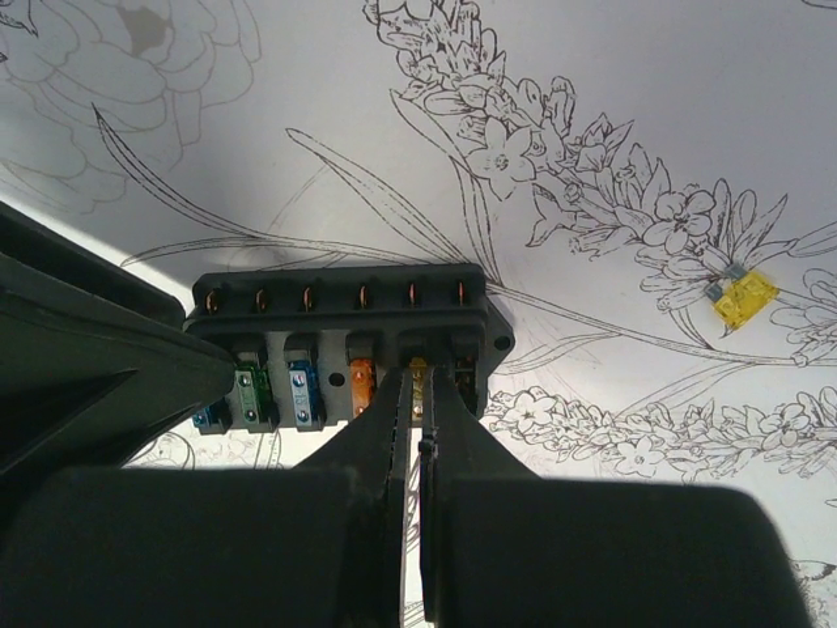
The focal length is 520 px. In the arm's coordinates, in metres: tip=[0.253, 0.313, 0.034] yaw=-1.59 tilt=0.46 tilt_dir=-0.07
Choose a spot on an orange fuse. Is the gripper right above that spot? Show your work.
Orange fuse: at (361, 366)
Where the gripper would land: (403, 358)
Offset right in the picture ≈ -0.013 m
Offset up in the picture ≈ -0.001 m
Picture right, in the arm's axes = (cos(yaw), sin(yaw)) = (cos(-1.59), sin(-1.59)) = (-0.019, -1.000)
Picture up, in the arm's axes = (-sin(yaw), cos(yaw)) = (1.000, -0.019)
Move = offset right * picture right + offset up * picture up = -0.013 * (-0.019, -1.000) + (-0.001) * (1.000, -0.019) = (-0.001, 0.013) m
New position = tip + move = (0.253, 0.313) + (-0.001, 0.013) = (0.252, 0.326) m
Length of the move = sqrt((-0.001)^2 + 0.013^2) = 0.013 m
Lined up (within 0.02 m)? 0.013 < 0.02, so yes
